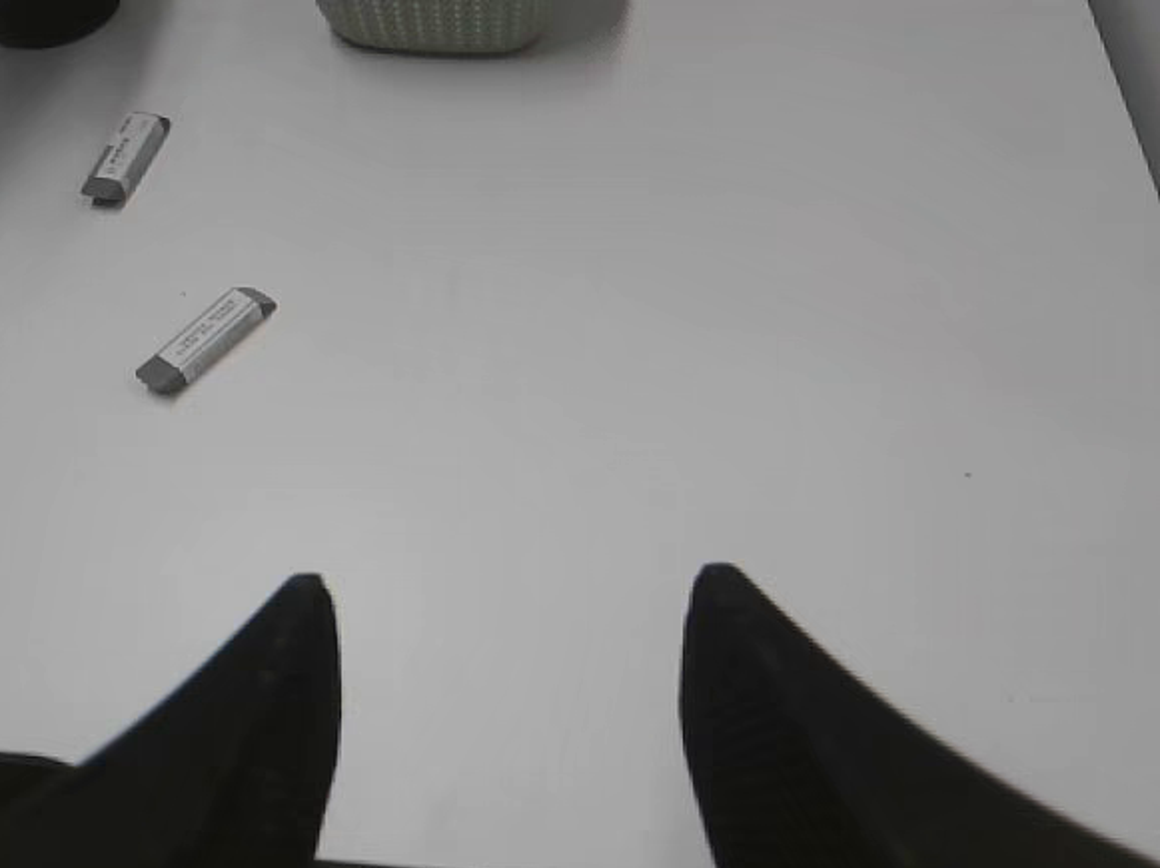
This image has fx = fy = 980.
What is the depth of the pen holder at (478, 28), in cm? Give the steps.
Physical size ~ 11.0 cm
Edges: (332, 26), (546, 26)
Apparent size = 546 - 332 = 214 px
Distance from the camera = focal length * physical size / apparent size = 980 * 11.0 / 214 = 50.4 cm
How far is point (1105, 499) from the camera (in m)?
0.375
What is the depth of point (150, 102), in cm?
49.6
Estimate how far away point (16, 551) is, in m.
0.365
